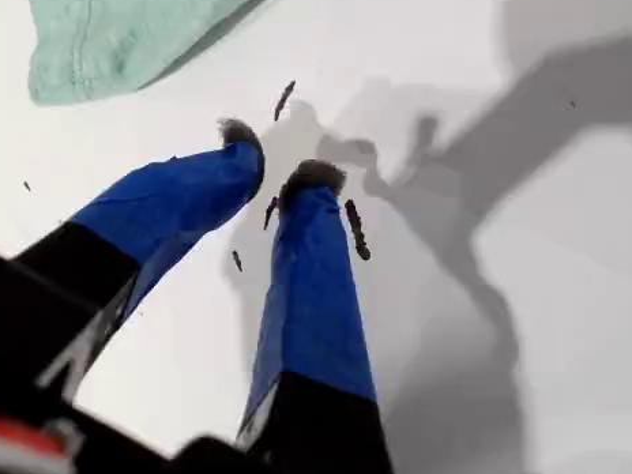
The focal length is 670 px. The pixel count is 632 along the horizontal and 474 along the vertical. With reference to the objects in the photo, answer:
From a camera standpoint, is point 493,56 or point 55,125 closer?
point 493,56

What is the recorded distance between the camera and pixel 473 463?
0.174 metres

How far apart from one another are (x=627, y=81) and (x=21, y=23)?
0.582 feet

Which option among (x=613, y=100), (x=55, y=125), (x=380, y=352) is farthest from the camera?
(x=55, y=125)

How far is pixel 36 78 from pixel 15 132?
0.080 ft

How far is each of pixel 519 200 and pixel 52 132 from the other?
5.79 inches

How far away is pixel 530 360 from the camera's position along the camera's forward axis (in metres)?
0.163

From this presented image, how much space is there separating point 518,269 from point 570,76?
0.044 meters

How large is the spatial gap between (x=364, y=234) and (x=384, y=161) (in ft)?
0.065

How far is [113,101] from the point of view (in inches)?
7.97

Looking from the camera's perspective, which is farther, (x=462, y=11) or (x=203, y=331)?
(x=203, y=331)

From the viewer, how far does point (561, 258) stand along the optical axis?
15.6 cm

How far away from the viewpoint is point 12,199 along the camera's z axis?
228 millimetres

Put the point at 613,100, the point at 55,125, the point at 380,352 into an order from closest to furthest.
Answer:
the point at 613,100 < the point at 380,352 < the point at 55,125

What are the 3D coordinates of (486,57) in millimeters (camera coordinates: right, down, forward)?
(39, -41, 155)

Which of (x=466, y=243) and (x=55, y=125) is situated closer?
(x=466, y=243)

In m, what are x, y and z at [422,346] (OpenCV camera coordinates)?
(0.028, 0.028, 0.174)

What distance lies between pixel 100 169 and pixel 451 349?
0.395 feet

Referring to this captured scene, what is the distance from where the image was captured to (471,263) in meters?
0.165

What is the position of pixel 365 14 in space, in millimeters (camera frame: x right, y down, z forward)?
(12, -54, 165)

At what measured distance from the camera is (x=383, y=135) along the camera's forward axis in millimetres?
168

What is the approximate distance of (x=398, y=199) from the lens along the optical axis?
0.169 metres

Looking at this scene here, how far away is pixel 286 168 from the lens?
181 millimetres
